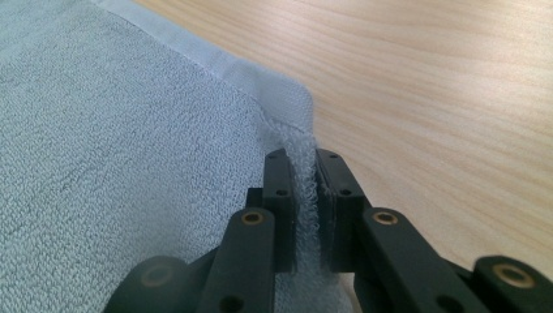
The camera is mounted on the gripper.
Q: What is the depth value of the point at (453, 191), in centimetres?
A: 11.3
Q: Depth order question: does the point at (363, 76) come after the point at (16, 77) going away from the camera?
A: No
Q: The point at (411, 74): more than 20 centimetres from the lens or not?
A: No
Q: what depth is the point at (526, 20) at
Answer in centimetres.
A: 15.6
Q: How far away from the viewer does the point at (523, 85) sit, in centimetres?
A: 13.5
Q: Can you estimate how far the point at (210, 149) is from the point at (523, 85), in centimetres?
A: 15.0
